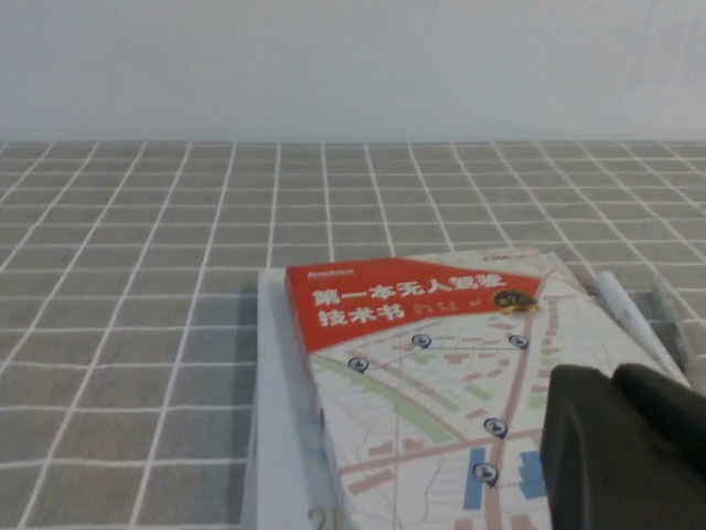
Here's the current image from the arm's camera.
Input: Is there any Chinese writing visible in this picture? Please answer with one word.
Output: Yes
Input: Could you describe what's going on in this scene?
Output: A thick book with a red and white cover showing a street map lies on top of a pale, flat item on a surface with a grid of light lines. A white, pen-like object and a greyish one lie to the right, and dark gripper fingers reach in from the lower right corner. A plain, pale wall fills the background.
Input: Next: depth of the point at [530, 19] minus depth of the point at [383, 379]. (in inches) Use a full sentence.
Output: Along the optical axis, the point at [530, 19] is offset behind the point at [383, 379] by 13.5 inches.
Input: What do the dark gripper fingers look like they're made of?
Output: Black plastic or rubber
